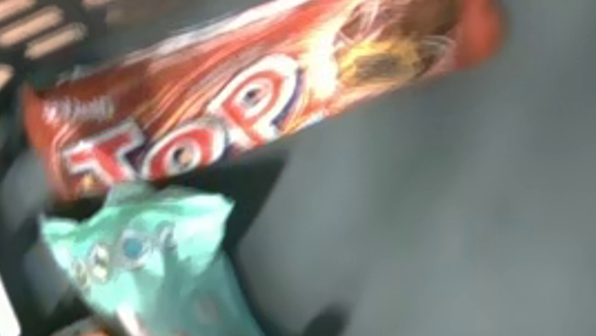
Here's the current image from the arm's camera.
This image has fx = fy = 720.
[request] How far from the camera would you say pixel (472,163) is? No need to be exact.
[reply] The distance between the lens and pixel (472,163) is 274mm.
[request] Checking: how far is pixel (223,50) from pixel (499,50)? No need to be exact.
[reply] The distance separating pixel (223,50) and pixel (499,50) is roughly 101mm.
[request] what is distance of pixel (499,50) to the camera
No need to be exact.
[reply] From where the picture was taken, pixel (499,50) is about 271mm away.
